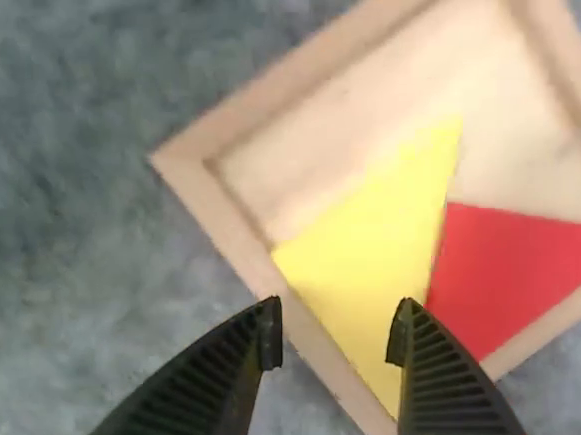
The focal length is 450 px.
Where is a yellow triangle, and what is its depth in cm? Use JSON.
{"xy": [361, 259], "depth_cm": 14.3}
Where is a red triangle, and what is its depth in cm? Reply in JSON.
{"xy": [508, 265], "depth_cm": 14.9}
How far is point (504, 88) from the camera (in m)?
0.14
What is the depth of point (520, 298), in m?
0.15
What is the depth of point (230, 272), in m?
0.14
